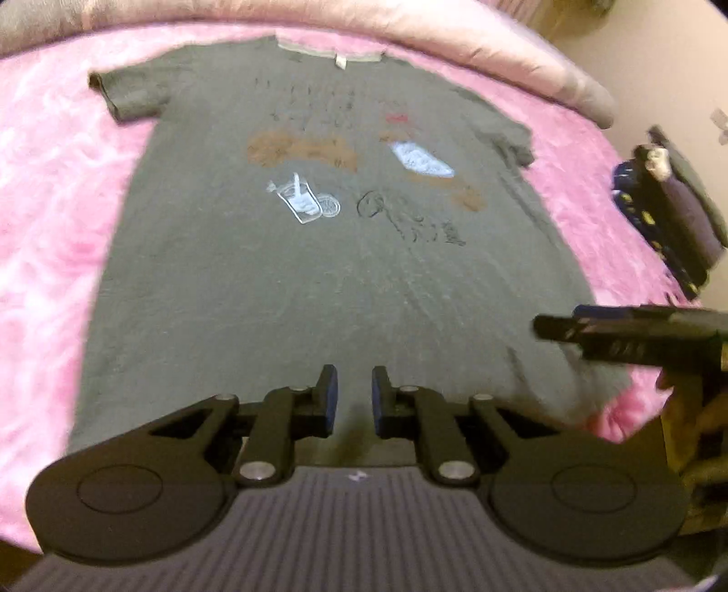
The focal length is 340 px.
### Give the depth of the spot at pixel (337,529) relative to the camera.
roughly 45 millimeters

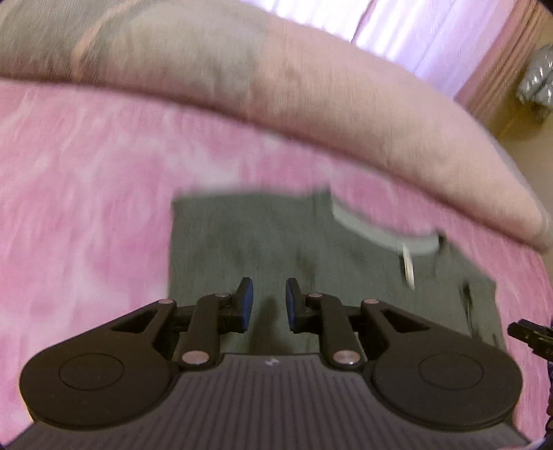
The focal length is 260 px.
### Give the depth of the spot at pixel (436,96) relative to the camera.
roughly 555 millimeters

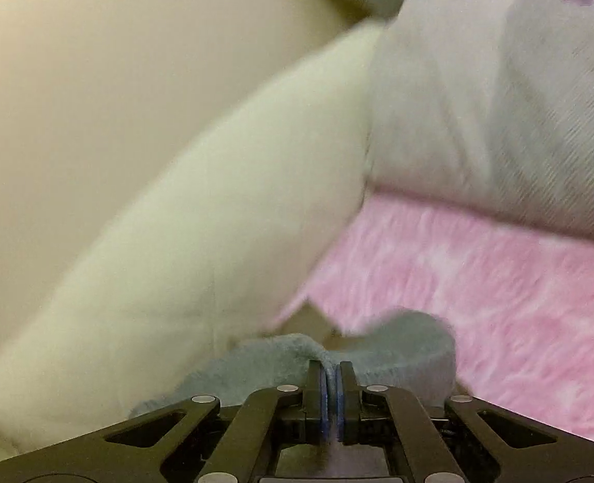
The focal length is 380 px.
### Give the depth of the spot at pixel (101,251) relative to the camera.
roughly 551 millimeters

